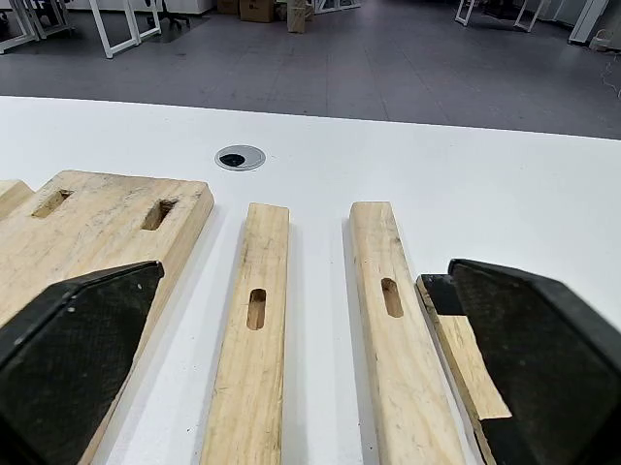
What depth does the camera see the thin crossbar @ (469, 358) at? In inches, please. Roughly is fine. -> 7 inches.
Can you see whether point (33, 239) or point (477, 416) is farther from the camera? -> Point (33, 239).
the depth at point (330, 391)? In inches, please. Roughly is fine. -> 7 inches.
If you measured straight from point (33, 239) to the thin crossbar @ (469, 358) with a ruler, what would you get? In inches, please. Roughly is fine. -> 12 inches.
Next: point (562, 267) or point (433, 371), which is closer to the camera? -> Point (433, 371).
